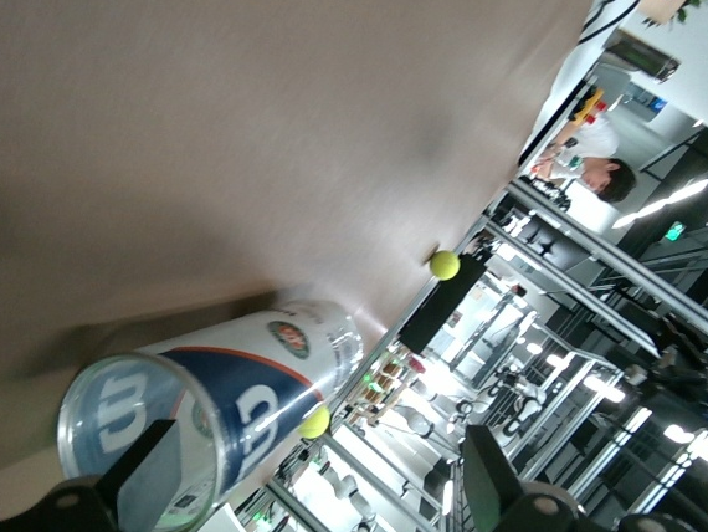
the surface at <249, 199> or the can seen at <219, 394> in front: The can seen at <219, 394>
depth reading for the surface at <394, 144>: 33.4 cm
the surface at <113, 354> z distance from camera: 18.6 cm
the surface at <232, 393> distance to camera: 19.4 cm
